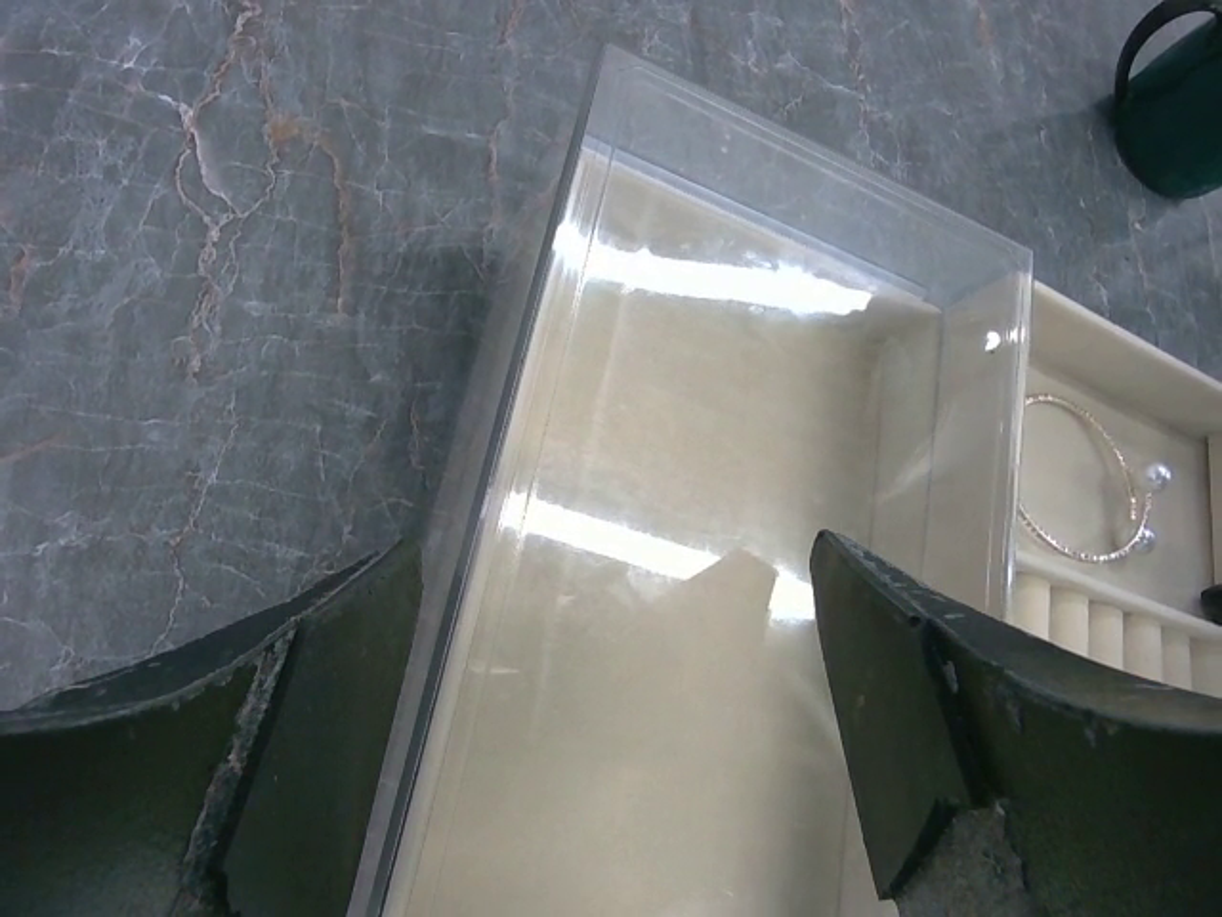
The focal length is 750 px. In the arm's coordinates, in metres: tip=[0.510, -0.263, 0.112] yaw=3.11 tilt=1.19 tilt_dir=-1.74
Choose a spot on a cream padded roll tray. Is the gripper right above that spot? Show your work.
Cream padded roll tray: pixel (766, 352)
Going straight down, the gripper lands at: (549, 586)
Offset right in the picture ≈ 0.072 m
Offset up in the picture ≈ 0.079 m
Picture right, in the arm's axes = (cos(yaw), sin(yaw)) = (cos(3.11), sin(3.11)) = (-1.000, 0.032)
Picture up, in the arm's axes = (-sin(yaw), cos(yaw)) = (-0.032, -1.000)
Move = offset right × picture right + offset up × picture up = 0.072 × (-1.000, 0.032) + 0.079 × (-0.032, -1.000) = (-0.075, -0.077) m
New position = tip + move = (0.510, -0.263) + (-0.075, -0.077) = (0.435, -0.340) m
Distance to move = √((-0.075)² + (-0.077)²) = 0.107 m
Lined up (within 0.02 m)? 0.107 ≥ 0.02, so no
